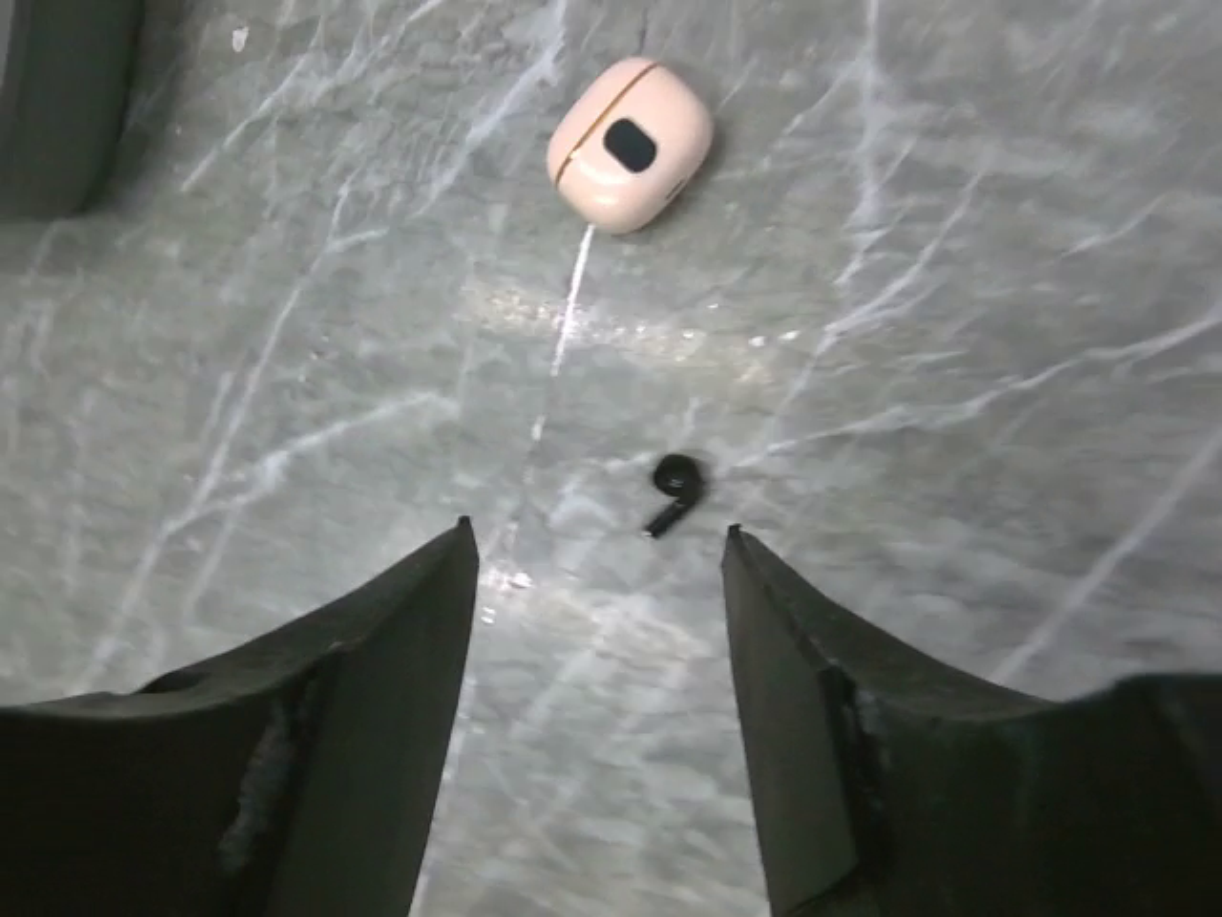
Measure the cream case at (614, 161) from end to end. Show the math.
Physical size ≈ 5.2 cm
Edges: (573, 207), (684, 84)
Size in pixels = √((684 − 573)² + (207 − 84)²) = 166 px
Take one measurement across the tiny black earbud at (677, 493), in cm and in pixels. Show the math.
Physical size ≈ 2.5 cm
Edges: (672, 525), (684, 456)
Size in pixels = √((684 − 672)² + (525 − 456)²) = 70 px
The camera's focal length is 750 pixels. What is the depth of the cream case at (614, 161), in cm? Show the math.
Depth = focal length × physical size / size in pixels = 750 × 5.2 / 166 = 23.5 cm
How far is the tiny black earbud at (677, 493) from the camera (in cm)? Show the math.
Depth = focal length × physical size / size in pixels = 750 × 2.5 / 70 = 26.8 cm
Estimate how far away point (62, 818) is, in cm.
4.5
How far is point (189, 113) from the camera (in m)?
0.33
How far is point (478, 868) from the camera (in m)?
0.29
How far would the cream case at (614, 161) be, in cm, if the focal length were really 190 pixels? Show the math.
Depth = focal length × physical size / size in pixels = 190 × 5.2 / 166 = 6.0 cm
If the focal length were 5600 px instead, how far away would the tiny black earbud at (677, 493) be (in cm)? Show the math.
Depth = focal length × physical size / size in pixels = 5600 × 2.5 / 70 = 200.0 cm
